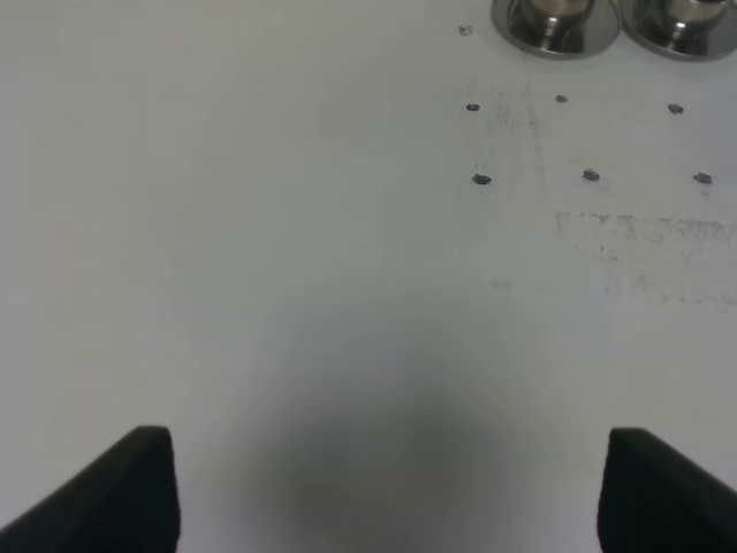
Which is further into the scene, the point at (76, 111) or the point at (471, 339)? The point at (76, 111).
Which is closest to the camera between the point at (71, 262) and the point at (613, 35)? The point at (71, 262).
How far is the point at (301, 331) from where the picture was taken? About 14.4 inches.
